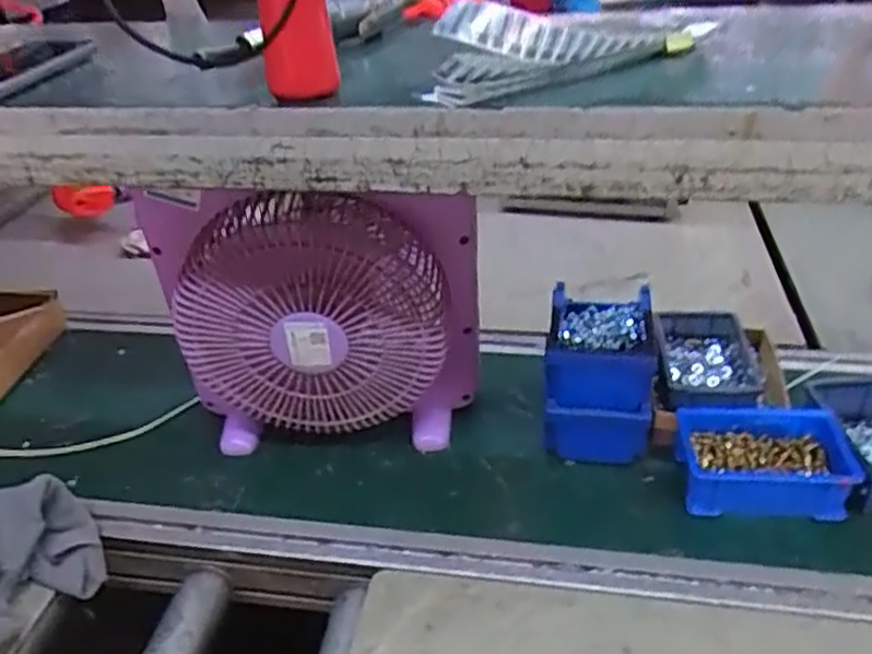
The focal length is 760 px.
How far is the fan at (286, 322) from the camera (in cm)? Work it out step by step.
Edges: (135, 217), (477, 217)
Real span ≈ 34.0 cm
Span in the image = 477 - 135 = 342 px
Depth = focal length · real span / span in the image = 760 · 34.0 / 342 = 75.6 cm
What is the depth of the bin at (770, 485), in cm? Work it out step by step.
Edges: (684, 467), (861, 467)
Real span ≈ 17.4 cm
Span in the image = 861 - 684 = 177 px
Depth = focal length · real span / span in the image = 760 · 17.4 / 177 = 74.7 cm
